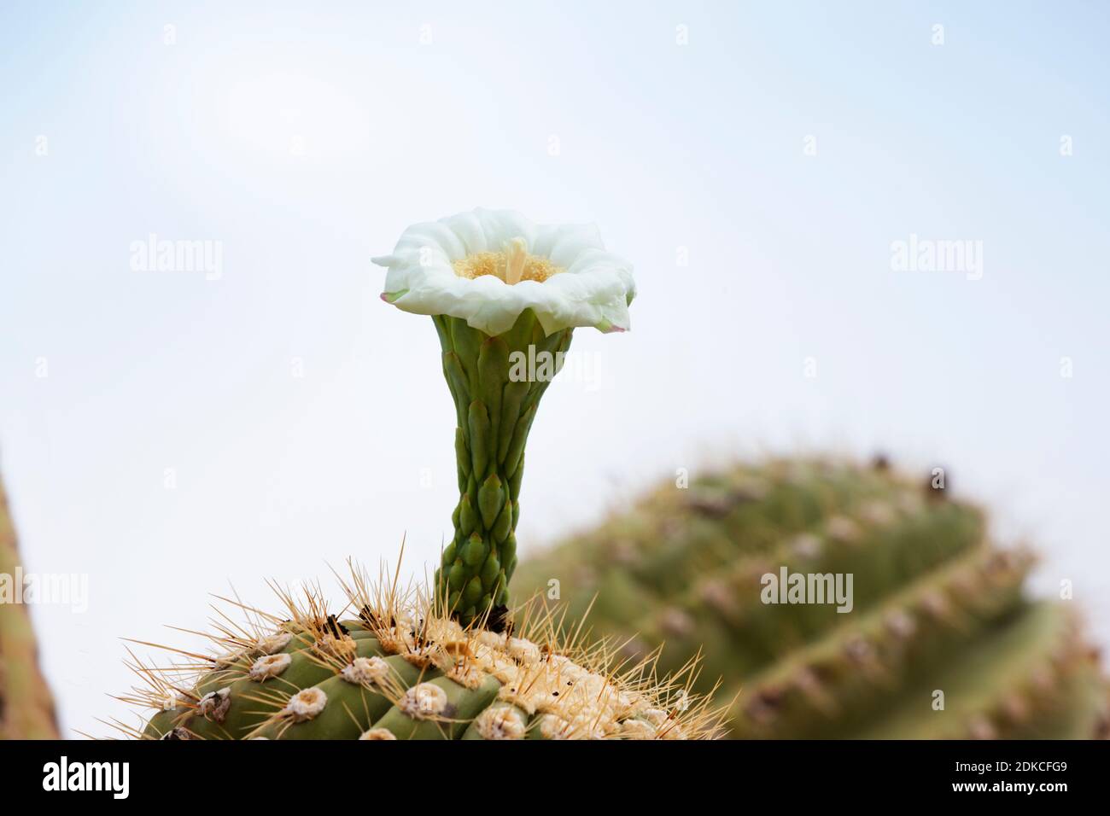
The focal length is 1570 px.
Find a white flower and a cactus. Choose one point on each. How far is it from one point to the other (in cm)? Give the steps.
White flower: at (509, 273), depth ≈ 42.0 cm
Cactus: at (467, 597), depth ≈ 43.0 cm
Difference in the image plane ≈ 8.8 cm
Depth difference = 43.0 - 42.0 = 1.0 cm
Straight-line distance = √(difference in the image plane² + depth difference²) = √(8.8² + 1.0²) = 8.9 cm
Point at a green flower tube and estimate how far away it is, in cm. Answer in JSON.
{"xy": [500, 363], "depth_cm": 40.9}
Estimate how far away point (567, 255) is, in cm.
42.9
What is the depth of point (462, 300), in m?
0.395
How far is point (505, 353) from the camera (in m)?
0.408
